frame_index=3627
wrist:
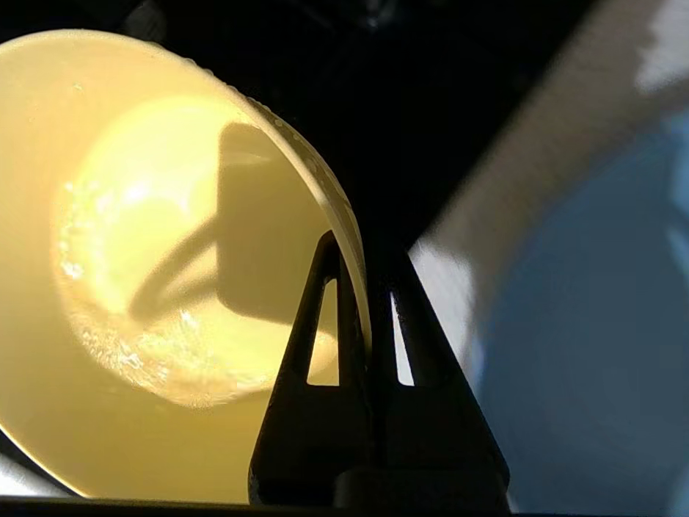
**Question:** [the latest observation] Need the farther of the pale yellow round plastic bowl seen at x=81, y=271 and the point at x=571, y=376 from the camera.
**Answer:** The point at x=571, y=376

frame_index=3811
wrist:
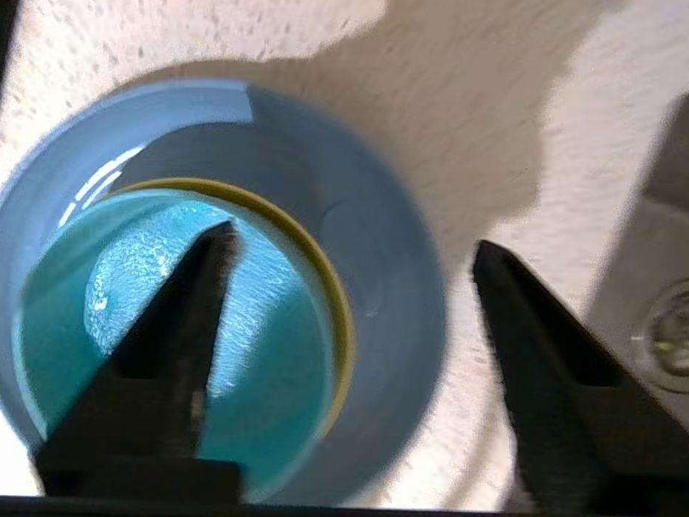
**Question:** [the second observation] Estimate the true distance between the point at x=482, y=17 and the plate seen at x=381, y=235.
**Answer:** Approximately 102 millimetres

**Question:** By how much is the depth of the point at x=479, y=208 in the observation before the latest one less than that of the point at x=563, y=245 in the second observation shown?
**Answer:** 35 millimetres

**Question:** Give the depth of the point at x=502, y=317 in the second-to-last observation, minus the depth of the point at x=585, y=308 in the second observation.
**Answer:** -39 millimetres

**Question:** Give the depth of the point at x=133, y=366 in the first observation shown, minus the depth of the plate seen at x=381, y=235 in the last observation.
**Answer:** -31 millimetres

